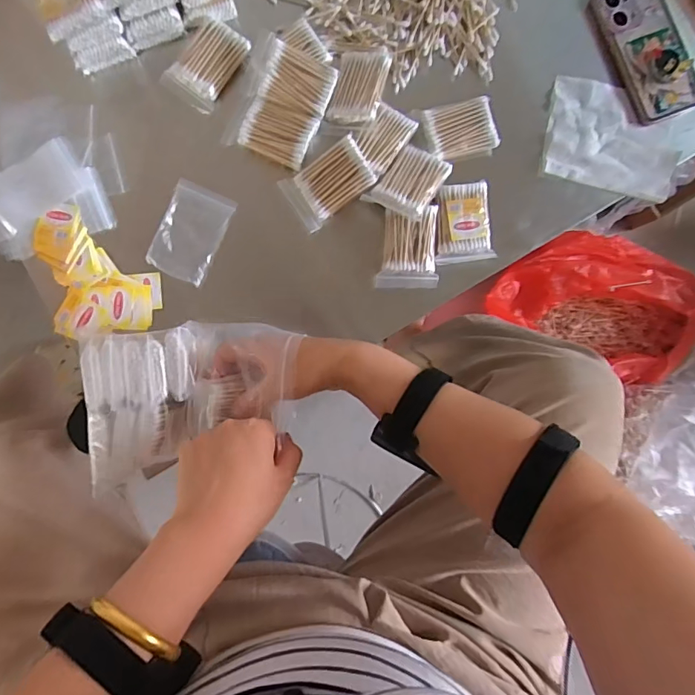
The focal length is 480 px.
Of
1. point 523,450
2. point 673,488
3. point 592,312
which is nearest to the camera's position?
point 523,450

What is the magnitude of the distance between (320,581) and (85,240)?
40.6 centimetres

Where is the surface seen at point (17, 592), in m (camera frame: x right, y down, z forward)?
(-0.278, 0.205, 0.397)

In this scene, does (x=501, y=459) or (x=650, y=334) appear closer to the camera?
(x=501, y=459)

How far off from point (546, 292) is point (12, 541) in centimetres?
87.9

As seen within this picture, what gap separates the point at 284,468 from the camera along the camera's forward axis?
1.276 ft

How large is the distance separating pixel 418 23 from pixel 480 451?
0.458 m

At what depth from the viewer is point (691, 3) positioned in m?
0.945

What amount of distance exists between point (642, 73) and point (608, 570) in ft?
1.762

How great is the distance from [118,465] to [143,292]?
0.178 metres

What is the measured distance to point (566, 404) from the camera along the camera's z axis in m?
0.461

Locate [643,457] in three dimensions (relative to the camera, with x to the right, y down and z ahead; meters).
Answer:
(0.501, 0.186, 0.853)

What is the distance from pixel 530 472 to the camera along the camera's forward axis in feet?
1.061

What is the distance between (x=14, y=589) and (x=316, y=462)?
615 mm

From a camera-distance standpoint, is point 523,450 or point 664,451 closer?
point 523,450

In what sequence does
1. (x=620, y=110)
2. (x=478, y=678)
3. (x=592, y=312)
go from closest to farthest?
(x=478, y=678)
(x=620, y=110)
(x=592, y=312)

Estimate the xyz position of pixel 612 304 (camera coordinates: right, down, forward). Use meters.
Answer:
(0.539, -0.089, 1.012)

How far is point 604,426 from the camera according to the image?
0.486 m

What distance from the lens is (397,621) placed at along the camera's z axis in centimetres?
39.9

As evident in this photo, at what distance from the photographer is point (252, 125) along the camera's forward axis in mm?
496

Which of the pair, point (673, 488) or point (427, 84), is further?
point (673, 488)

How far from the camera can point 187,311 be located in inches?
21.02

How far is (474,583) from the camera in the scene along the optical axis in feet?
1.402
